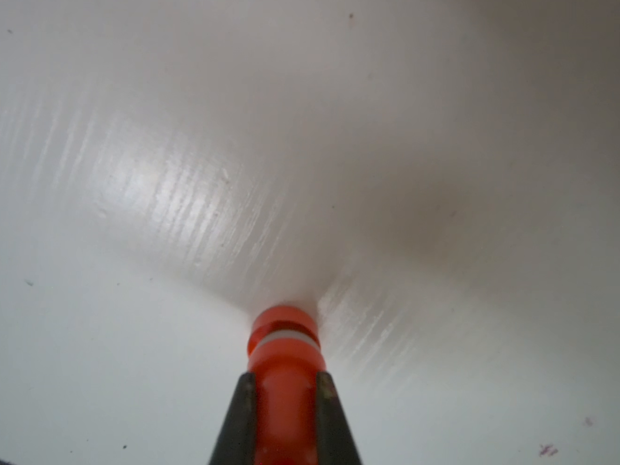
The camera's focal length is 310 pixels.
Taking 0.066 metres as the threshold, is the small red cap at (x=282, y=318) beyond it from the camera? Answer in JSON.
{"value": true}
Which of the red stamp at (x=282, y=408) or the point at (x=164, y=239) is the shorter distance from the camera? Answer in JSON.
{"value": "red stamp at (x=282, y=408)"}
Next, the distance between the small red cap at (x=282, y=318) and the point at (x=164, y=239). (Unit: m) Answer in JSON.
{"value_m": 0.048}
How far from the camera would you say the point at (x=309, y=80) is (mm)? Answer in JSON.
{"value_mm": 87}
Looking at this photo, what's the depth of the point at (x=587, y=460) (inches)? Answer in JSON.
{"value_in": 6.2}
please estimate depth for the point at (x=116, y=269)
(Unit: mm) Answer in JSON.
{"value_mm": 103}
